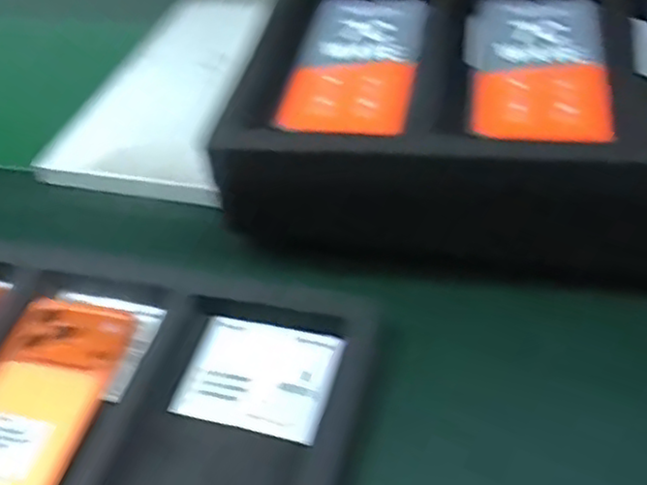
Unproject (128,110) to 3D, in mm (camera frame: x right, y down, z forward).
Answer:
(-174, -117, 626)

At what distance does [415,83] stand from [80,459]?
30.3 cm

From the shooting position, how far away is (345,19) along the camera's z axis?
0.514 metres

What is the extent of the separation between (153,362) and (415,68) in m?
0.253

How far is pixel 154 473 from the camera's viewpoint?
38.3 centimetres

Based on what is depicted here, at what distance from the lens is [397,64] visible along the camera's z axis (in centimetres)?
47.6

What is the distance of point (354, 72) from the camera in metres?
0.469

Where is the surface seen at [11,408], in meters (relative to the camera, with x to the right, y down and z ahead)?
(-0.185, 0.098, 0.412)

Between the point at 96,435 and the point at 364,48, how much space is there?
0.302 metres

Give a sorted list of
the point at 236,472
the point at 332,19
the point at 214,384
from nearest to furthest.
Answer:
the point at 236,472 < the point at 214,384 < the point at 332,19

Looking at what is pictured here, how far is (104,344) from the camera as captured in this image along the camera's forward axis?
1.455ft

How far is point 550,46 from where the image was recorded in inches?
18.58

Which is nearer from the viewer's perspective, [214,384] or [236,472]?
[236,472]

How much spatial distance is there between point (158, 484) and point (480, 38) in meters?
0.348

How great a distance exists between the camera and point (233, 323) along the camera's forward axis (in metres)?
0.454

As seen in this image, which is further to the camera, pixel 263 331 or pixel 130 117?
pixel 130 117

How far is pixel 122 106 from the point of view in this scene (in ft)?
2.055

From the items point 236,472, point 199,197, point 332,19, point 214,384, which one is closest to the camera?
point 236,472

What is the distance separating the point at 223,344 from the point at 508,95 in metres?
0.229

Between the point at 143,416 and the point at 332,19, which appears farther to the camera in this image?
the point at 332,19

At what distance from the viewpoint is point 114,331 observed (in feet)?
1.473

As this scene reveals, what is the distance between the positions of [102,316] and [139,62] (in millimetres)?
298

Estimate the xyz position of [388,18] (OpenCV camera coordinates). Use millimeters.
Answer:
(47, -161, 515)
